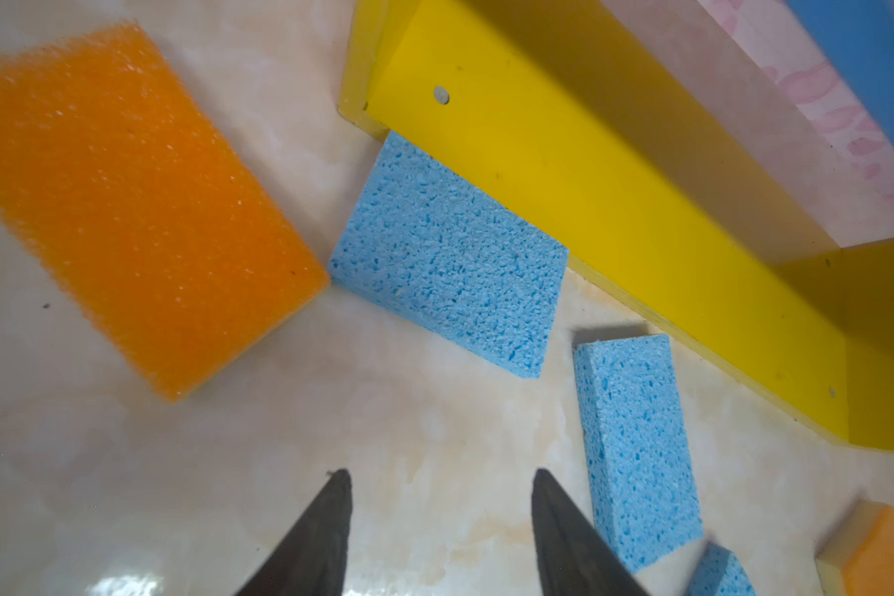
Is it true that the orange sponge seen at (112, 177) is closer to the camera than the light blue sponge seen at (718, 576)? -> yes
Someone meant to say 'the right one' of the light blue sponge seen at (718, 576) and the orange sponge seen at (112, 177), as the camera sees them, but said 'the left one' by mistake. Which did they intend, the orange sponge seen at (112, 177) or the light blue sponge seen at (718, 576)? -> the light blue sponge
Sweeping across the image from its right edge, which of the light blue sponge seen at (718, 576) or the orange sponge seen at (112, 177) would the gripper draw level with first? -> the light blue sponge
